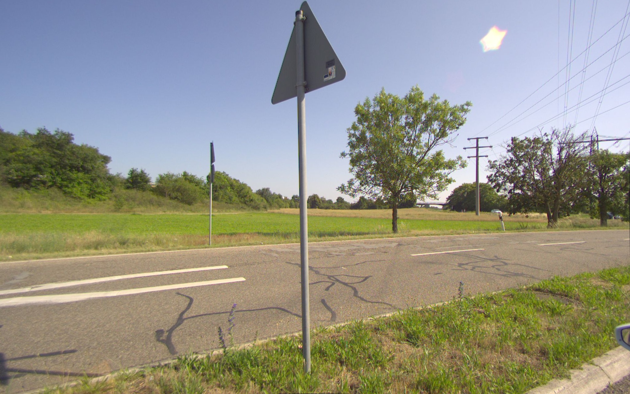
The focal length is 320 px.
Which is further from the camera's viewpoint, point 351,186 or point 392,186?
point 351,186

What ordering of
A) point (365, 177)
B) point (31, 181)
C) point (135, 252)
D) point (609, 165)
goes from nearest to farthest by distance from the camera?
point (135, 252)
point (365, 177)
point (609, 165)
point (31, 181)

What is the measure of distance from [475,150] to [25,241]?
7385 cm

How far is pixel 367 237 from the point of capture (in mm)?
12009

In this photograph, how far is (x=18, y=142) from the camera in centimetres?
6621

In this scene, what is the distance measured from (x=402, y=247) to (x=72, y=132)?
52481 millimetres

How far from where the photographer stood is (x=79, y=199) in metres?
42.9

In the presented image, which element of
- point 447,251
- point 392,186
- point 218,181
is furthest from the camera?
point 218,181

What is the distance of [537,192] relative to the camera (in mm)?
21429

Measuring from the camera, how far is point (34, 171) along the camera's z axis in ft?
135

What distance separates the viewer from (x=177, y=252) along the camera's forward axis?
8425 millimetres

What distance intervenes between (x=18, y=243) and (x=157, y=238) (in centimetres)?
372

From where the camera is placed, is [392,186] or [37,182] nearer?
[392,186]

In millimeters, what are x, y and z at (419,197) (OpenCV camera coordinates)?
(5060, -84, 15934)

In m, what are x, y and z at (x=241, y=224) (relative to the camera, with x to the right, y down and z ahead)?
(-5.20, 1.68, 22.19)

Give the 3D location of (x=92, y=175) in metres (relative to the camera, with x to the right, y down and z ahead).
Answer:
(-32.22, -3.34, 46.29)

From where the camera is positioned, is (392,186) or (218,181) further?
(218,181)

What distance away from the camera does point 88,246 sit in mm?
10084

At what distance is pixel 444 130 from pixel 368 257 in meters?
12.1

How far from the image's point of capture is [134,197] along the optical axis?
164ft

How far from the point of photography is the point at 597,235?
1369 cm

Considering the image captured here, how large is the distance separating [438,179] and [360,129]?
484 centimetres

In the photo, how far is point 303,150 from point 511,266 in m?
6.64
